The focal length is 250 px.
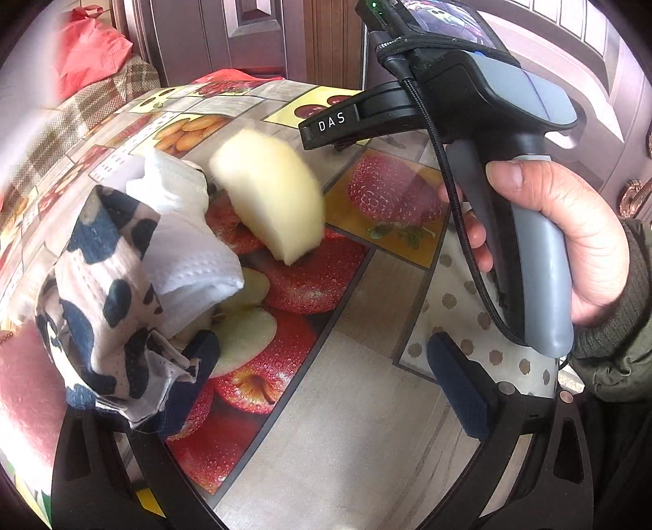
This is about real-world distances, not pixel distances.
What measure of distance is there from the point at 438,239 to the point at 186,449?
183 millimetres

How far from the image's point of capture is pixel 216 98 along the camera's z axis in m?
0.29

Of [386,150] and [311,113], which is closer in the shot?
[386,150]

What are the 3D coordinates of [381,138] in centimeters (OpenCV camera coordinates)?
(5.5, -11.9, 20.8)

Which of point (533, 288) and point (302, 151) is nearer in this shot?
point (533, 288)

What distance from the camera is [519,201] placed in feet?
0.25

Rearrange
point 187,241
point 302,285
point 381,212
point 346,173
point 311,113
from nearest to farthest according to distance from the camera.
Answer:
point 187,241 < point 302,285 < point 381,212 < point 346,173 < point 311,113

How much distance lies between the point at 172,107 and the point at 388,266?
42.0 centimetres

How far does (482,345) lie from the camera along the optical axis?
0.351 feet

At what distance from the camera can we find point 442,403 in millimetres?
94

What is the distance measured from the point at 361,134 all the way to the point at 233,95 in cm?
27.6

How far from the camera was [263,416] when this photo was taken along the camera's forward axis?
9.4cm

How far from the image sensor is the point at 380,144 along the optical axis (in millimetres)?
203

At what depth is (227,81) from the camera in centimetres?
33.8

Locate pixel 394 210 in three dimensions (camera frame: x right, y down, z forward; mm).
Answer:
(47, -37, 158)

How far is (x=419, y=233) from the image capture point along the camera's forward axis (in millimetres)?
147

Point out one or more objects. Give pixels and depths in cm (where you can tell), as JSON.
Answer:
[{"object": "spotted cloth", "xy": [106, 310]}, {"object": "blurry pale yellow sponge", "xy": [273, 196], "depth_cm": 10.1}, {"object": "fruit-print tablecloth", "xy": [367, 408], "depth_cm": 9.6}]

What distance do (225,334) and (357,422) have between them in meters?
0.07
